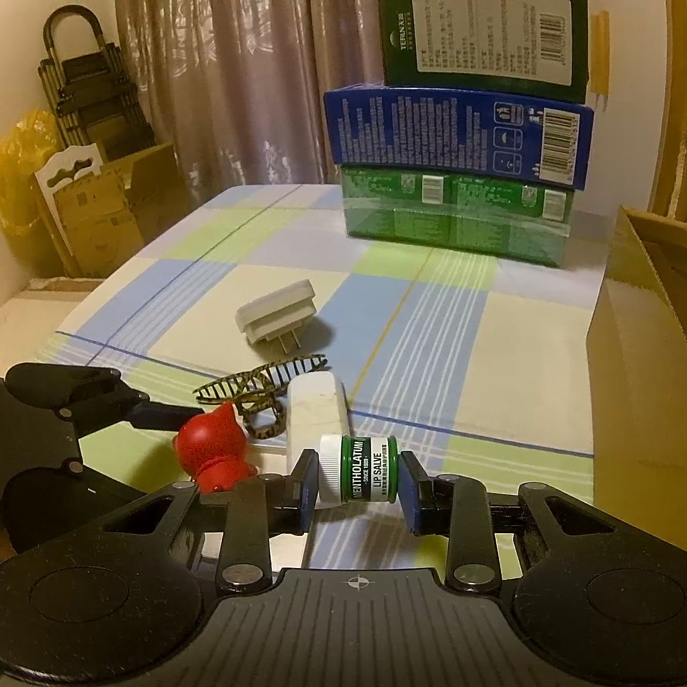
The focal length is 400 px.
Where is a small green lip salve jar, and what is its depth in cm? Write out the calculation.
Pixel: (357, 466)
Edge pixels: (358, 437), (358, 501)
Size in the image = 501 − 437 = 64 px
Physical size ≈ 2.3 cm
Depth = focal length × physical size / size in the image = 400 × 2.3 / 64 = 14.4 cm
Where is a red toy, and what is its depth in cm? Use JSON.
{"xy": [210, 444], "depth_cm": 22.0}
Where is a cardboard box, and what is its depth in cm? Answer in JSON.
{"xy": [477, 132], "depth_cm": 33.0}
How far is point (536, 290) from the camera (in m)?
0.370
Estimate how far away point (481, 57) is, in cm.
27.6
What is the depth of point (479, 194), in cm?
37.5
